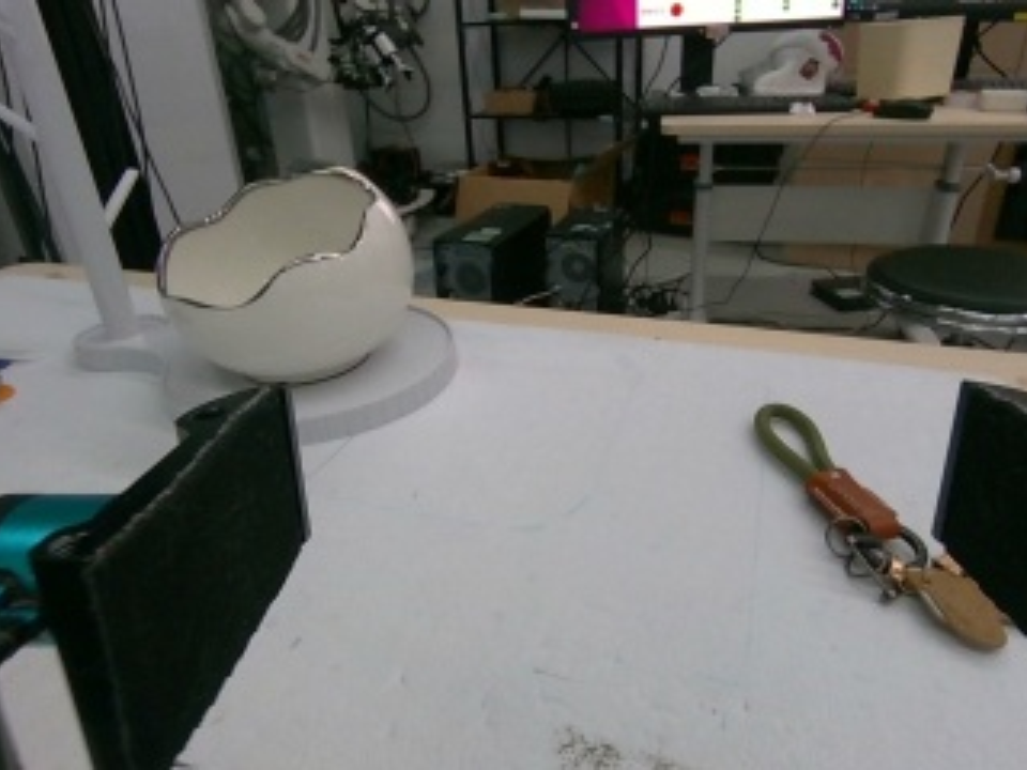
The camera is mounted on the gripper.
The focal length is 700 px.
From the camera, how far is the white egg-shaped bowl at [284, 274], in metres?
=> about 0.327m
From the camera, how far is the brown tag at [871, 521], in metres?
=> about 0.267m
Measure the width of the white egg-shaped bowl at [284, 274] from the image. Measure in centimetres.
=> about 12.7cm
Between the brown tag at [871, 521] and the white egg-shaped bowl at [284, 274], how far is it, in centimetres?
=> about 27.6cm
